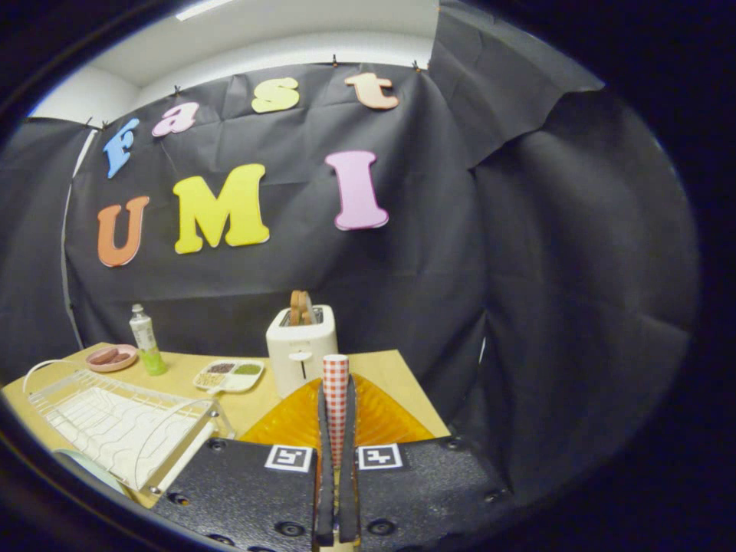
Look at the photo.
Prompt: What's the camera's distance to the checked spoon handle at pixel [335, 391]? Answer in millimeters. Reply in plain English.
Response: In camera coordinates, the checked spoon handle at pixel [335, 391] has a depth of 115 mm.

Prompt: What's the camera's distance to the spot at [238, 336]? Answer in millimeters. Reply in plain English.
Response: In camera coordinates, the spot at [238, 336] has a depth of 716 mm.

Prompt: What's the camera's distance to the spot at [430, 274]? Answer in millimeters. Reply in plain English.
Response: In camera coordinates, the spot at [430, 274] has a depth of 808 mm.

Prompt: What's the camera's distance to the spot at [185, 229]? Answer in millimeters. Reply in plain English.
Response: In camera coordinates, the spot at [185, 229] has a depth of 665 mm.

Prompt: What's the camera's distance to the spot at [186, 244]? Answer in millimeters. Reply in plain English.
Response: In camera coordinates, the spot at [186, 244] has a depth of 671 mm.

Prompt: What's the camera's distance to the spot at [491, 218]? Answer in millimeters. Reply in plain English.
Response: In camera coordinates, the spot at [491, 218] has a depth of 702 mm.

